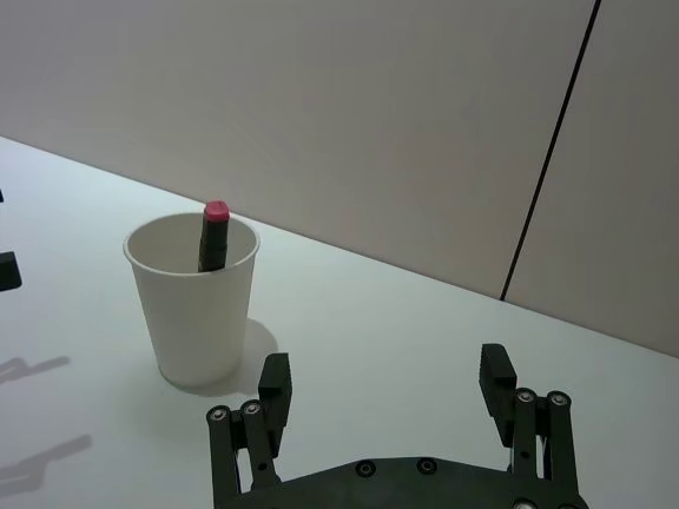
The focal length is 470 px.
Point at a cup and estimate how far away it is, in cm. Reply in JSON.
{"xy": [195, 297], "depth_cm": 29.6}
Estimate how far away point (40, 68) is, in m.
0.61
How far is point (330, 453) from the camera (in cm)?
32.1
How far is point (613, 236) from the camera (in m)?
0.43
